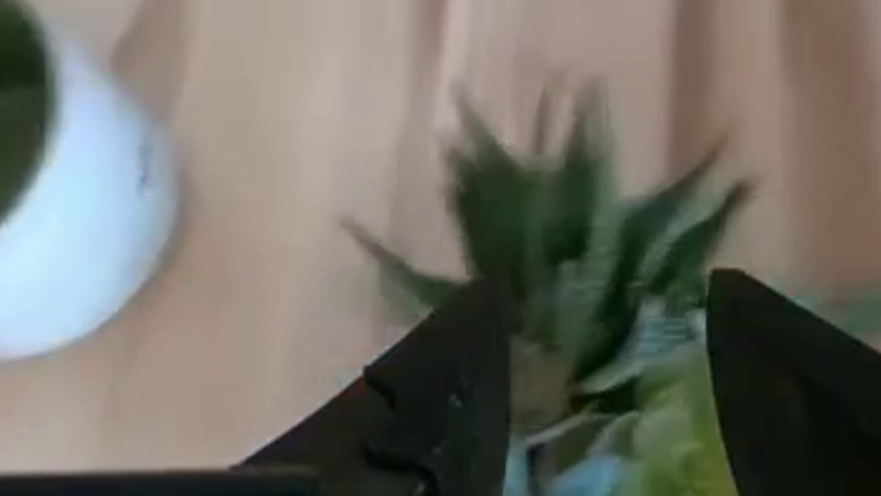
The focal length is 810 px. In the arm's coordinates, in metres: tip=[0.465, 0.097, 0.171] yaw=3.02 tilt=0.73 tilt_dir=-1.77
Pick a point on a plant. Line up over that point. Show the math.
Plant: at (594, 254)
Going straight down, the gripper lands at: (567, 372)
Offset right in the image: about 0.006 m
Offset up in the image: about 0.025 m
Image right, in the arm's axes = (cos(yaw), sin(yaw)) = (cos(3.02), sin(3.02)) = (-0.993, 0.121)
Image up, in the arm's axes = (-sin(yaw), cos(yaw)) = (-0.121, -0.993)
Move = offset right * image right + offset up * image up = 0.006 * (-0.993, 0.121) + 0.025 * (-0.121, -0.993) = (-0.009, -0.024) m
Target = tip + move = (0.465, 0.097) + (-0.009, -0.024) = (0.456, 0.073) m
Length of the move = sqrt((-0.009)^2 + (-0.024)^2) = 0.026 m
Lined up before the move (within 0.02 m)? 0.026 >= 0.02, so no
